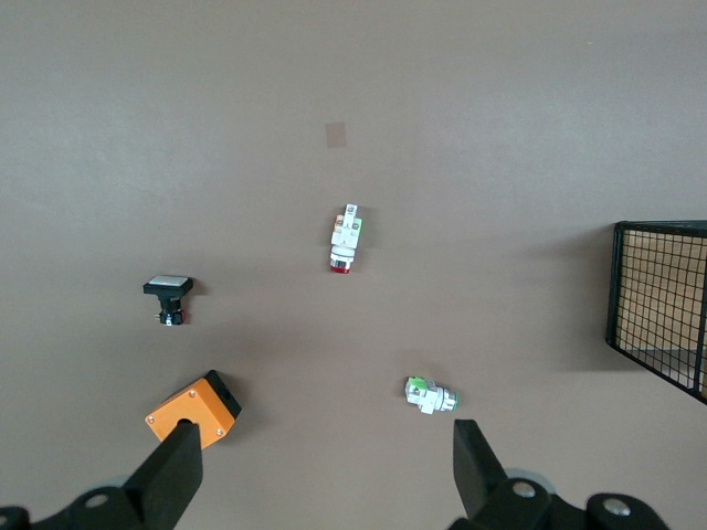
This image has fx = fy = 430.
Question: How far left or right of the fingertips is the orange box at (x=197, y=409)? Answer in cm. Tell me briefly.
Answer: 18.4 centimeters to the left, more or less.

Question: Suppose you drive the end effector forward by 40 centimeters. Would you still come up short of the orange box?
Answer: No

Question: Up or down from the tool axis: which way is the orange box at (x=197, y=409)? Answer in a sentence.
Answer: It's down in the gripper's frame.

